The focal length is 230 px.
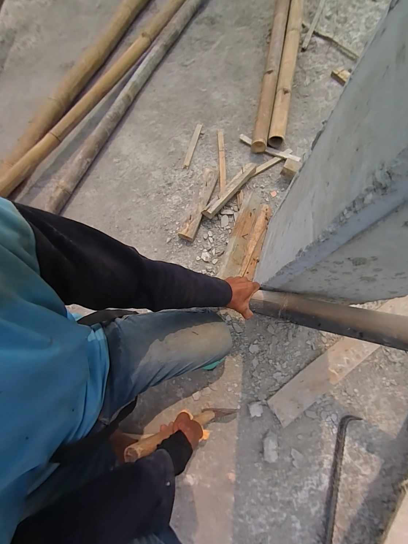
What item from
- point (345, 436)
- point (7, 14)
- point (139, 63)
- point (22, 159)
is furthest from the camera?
point (7, 14)

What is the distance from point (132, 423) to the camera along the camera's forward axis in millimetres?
704

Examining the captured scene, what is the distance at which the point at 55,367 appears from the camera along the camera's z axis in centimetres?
25.4

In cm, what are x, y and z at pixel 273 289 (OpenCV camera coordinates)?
(17.7, 4.4, 59.0)

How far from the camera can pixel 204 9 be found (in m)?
1.18

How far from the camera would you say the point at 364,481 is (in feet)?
2.16

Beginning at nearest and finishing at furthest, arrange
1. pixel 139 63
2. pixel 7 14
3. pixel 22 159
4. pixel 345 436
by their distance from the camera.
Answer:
pixel 345 436
pixel 22 159
pixel 139 63
pixel 7 14

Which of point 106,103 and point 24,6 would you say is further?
point 24,6

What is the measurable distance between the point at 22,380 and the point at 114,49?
1.44m

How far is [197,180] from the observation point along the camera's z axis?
931 mm

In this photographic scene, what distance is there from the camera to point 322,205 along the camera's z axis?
1.071 ft

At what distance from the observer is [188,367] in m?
0.57

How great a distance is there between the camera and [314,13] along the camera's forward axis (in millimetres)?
1230

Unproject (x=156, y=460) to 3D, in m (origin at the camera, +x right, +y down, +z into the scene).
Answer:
(-0.085, 0.340, 0.415)

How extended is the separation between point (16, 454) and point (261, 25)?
1790 millimetres

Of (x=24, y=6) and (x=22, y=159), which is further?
(x=24, y=6)

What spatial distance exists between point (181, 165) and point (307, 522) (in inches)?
48.58

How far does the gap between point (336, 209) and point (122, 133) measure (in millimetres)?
1020

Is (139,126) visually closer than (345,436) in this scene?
No

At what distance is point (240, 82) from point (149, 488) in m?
1.42

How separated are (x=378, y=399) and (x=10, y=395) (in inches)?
36.36

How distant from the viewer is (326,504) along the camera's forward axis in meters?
0.65

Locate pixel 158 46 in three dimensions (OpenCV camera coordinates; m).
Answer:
(-0.208, -1.024, 1.048)
